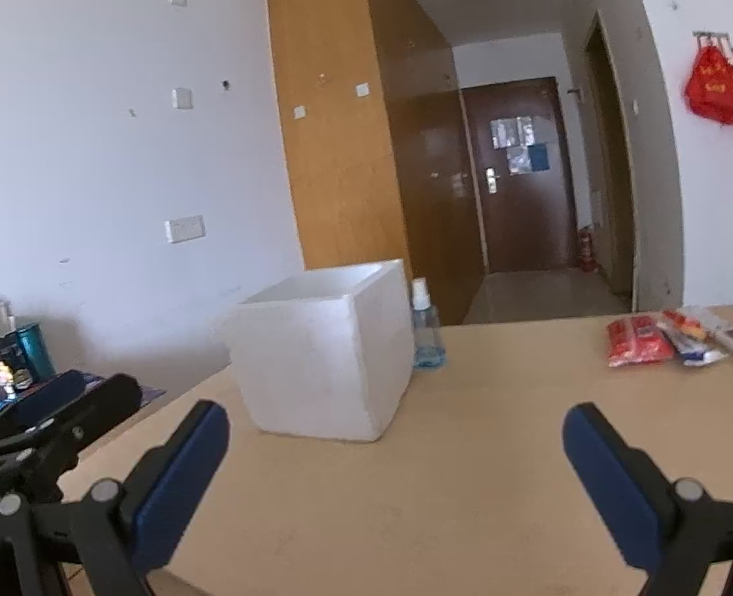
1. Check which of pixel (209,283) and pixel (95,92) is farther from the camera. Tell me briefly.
Comparing pixel (95,92) and pixel (209,283), the more distant object is pixel (209,283).
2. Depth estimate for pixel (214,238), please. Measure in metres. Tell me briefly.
The distance between the lens and pixel (214,238) is 1.5 meters.
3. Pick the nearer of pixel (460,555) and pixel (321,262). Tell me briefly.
Of pixel (460,555) and pixel (321,262), nearest the camera position is pixel (460,555).
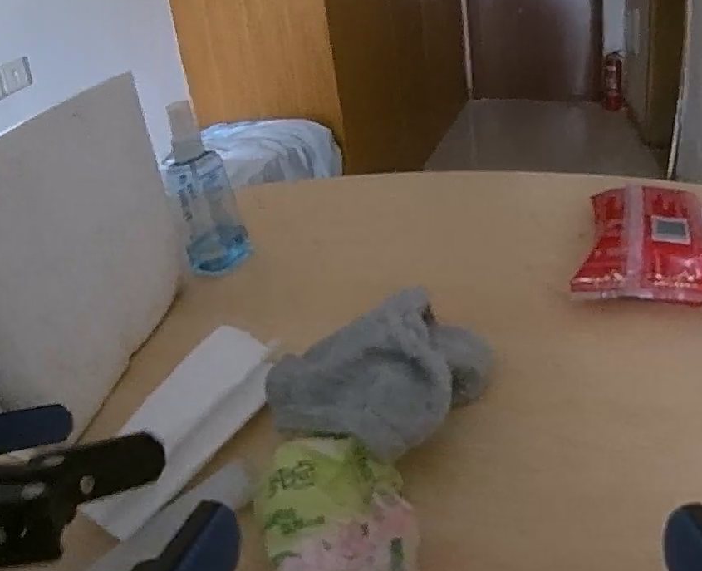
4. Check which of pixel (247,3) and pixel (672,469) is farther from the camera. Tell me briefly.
Comparing pixel (672,469) and pixel (247,3), the more distant object is pixel (247,3).
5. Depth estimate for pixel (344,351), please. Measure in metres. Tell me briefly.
The distance between the lens and pixel (344,351) is 0.2 meters.
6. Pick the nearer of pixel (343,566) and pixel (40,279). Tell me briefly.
Of pixel (343,566) and pixel (40,279), nearest the camera position is pixel (343,566).
